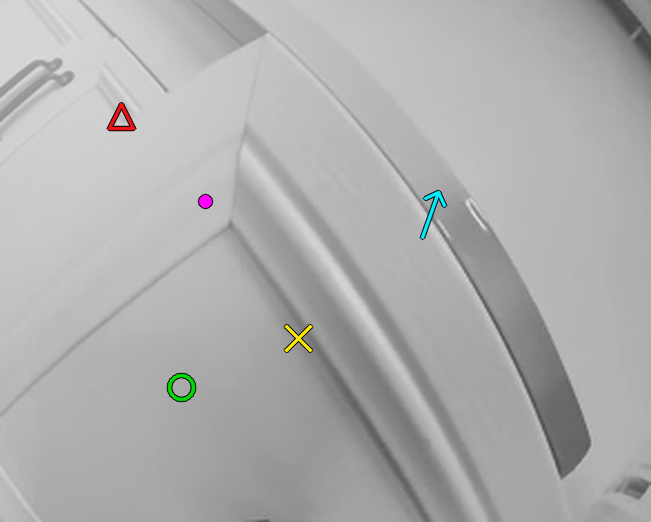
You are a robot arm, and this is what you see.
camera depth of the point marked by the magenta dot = 30.1 centimetres
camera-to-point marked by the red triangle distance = 30.6 centimetres
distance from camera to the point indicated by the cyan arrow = 29.7 centimetres
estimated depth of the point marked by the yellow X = 29.3 centimetres
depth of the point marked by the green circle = 26.4 centimetres
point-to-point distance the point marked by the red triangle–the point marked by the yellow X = 28.3 centimetres
